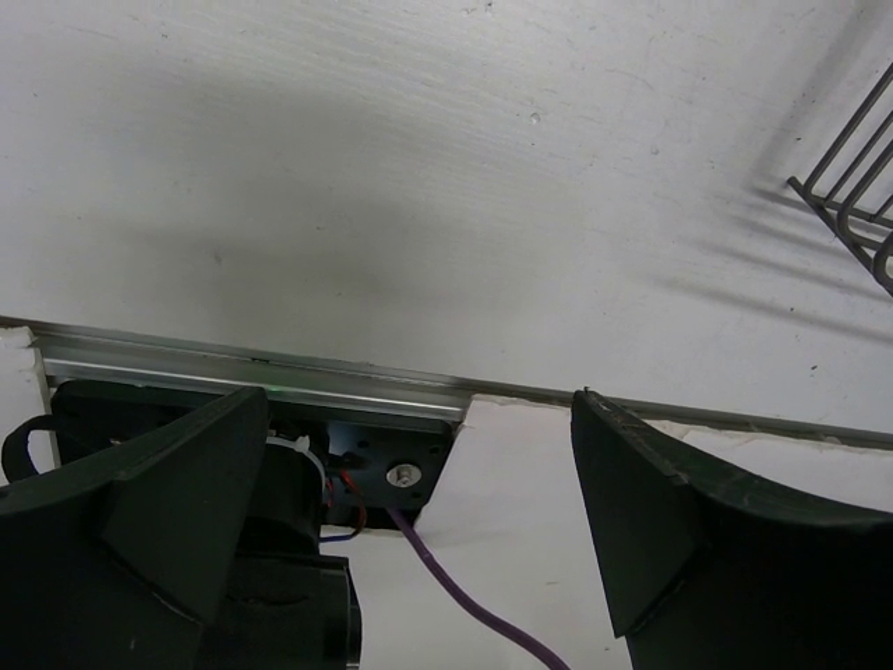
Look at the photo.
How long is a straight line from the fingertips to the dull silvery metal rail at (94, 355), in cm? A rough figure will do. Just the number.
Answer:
18
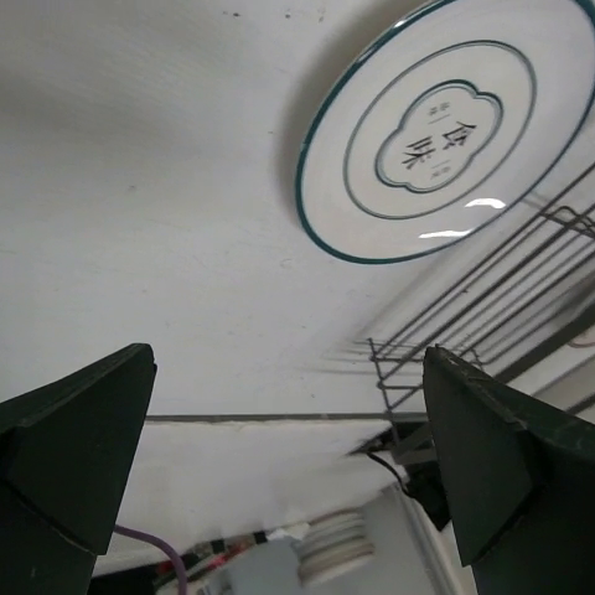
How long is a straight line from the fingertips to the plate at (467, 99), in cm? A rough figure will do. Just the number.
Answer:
19
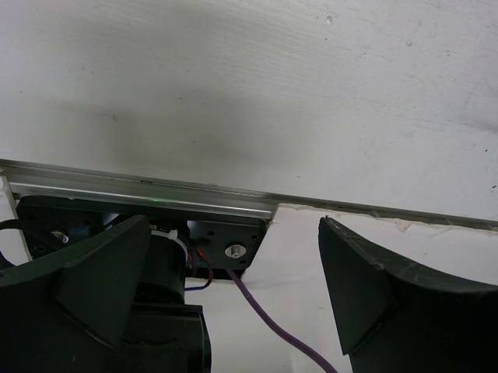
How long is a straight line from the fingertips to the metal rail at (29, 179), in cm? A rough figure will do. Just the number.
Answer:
17
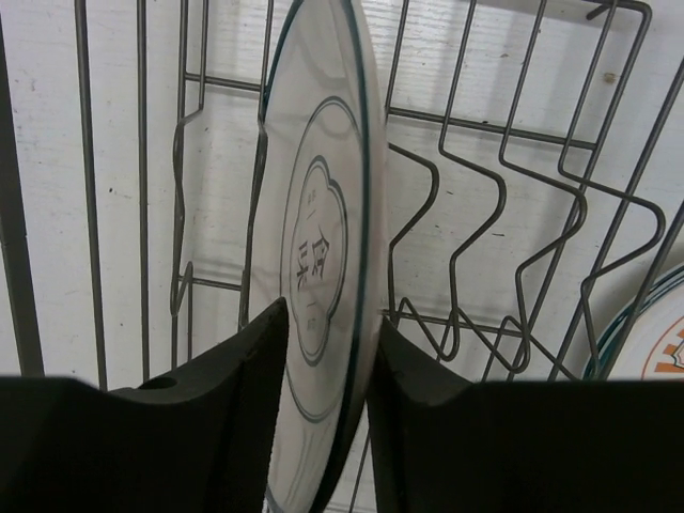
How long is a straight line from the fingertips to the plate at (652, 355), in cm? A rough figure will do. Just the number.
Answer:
23
